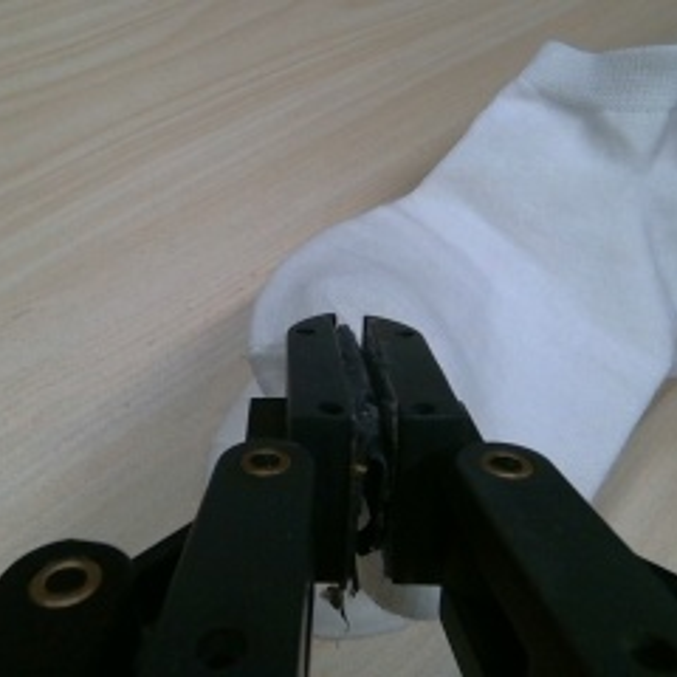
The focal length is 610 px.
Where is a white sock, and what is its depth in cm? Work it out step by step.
Pixel: (562, 246)
Opposite edges: (452, 156), (650, 395)
Size in the image = sqrt((650 - 452)^2 + (395 - 156)^2) = 310 px
True size: about 8.2 cm
Distance from the camera = focal length * true size / size in the image = 610 * 8.2 / 310 = 16.1 cm
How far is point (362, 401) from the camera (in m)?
0.09
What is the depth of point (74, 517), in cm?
14.4
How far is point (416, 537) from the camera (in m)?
0.08
